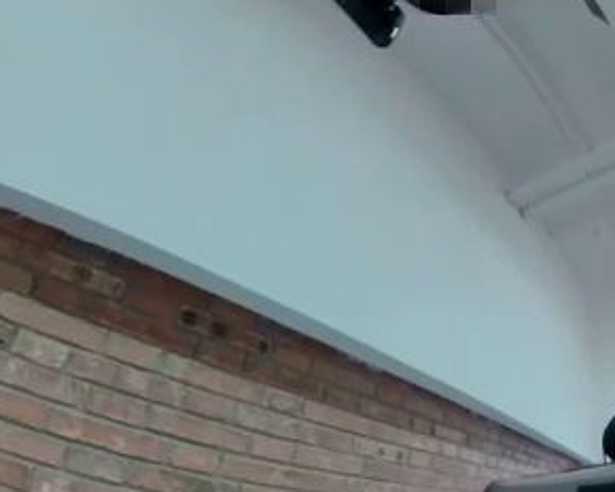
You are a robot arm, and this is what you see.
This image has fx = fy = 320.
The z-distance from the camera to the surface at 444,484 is 34.4 inches.
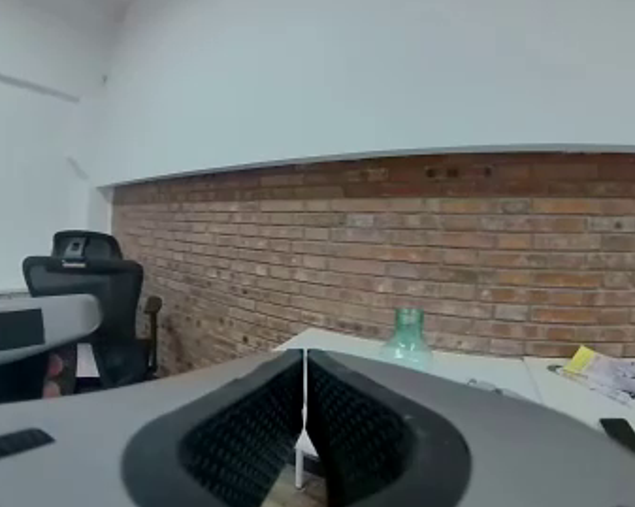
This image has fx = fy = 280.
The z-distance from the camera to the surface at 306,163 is 42.0 inches.
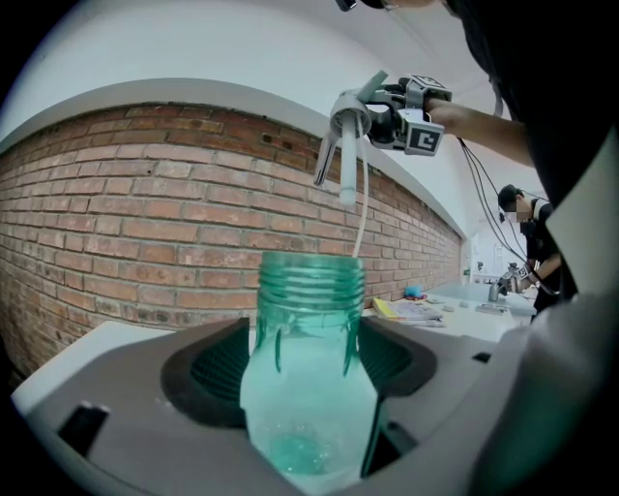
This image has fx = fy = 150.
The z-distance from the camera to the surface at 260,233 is 16.5 inches.
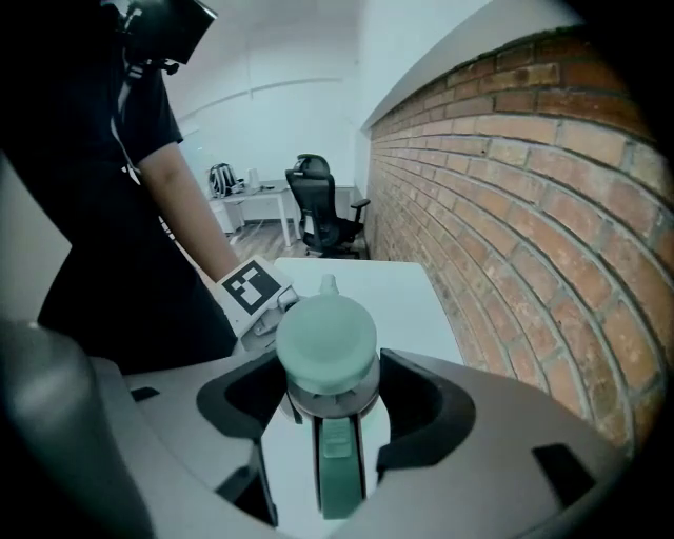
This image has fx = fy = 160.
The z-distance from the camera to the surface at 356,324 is 2.7 inches.
